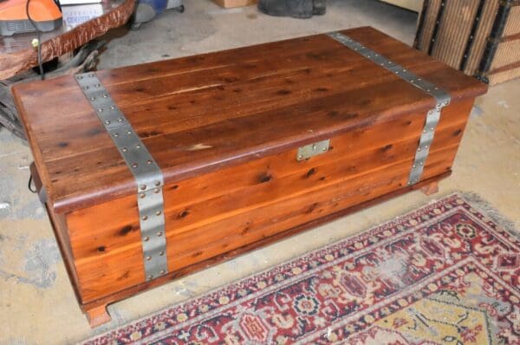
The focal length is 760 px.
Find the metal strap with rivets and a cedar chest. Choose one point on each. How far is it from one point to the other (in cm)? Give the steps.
Metal strap with rivets: at (139, 172), depth ≈ 159.9 cm
Cedar chest: at (231, 152), depth ≈ 166.7 cm
Gap across the image ≈ 19.5 cm
Depth gap = 166.7 - 159.9 = 6.8 cm
Total distance = √(gap across the image² + depth gap²) = √(19.5² + 6.8²) = 20.7 cm
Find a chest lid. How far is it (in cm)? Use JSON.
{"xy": [221, 107], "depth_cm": 182.5}
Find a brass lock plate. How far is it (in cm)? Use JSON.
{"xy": [313, 150], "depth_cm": 179.9}
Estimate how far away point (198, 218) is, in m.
1.745
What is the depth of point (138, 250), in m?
1.712
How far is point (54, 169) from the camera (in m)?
1.590
